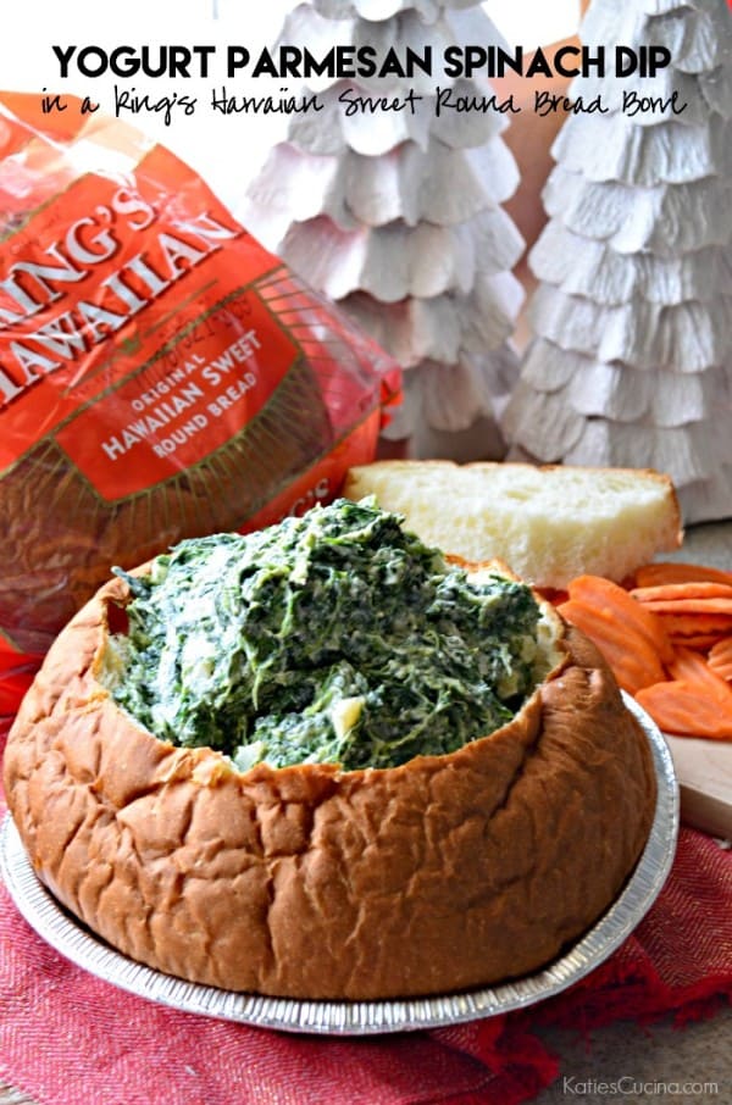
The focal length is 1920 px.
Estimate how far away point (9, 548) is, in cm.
72.9
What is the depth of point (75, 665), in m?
0.60
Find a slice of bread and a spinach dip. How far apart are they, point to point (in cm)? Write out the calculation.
Slice of bread: at (531, 514), depth ≈ 79.0 cm
Spinach dip: at (322, 645), depth ≈ 58.2 cm
Difference in the image plane ≈ 9.2 cm
Depth difference = 79.0 - 58.2 = 20.8 cm
Total distance = √(difference in the image plane² + depth difference²) = √(9.2² + 20.8²) = 22.7 cm
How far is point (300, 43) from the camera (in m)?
0.85
